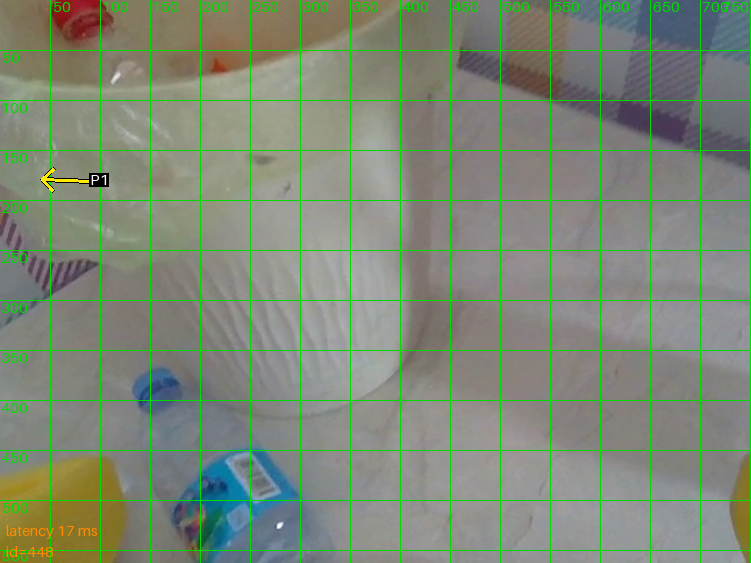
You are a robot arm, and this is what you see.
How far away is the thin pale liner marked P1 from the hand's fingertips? 244 mm
